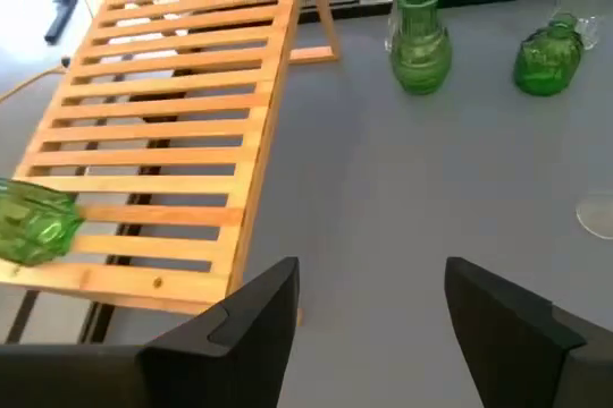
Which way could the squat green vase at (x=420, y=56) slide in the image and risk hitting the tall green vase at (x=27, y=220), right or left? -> left
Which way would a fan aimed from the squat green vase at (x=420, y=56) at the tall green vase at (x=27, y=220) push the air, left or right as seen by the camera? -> left
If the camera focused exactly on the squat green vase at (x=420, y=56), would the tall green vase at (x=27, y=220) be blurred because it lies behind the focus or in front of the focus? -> in front of the focus
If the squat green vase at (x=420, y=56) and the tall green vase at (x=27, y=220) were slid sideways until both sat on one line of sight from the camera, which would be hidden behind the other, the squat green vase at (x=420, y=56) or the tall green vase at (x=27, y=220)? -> the squat green vase
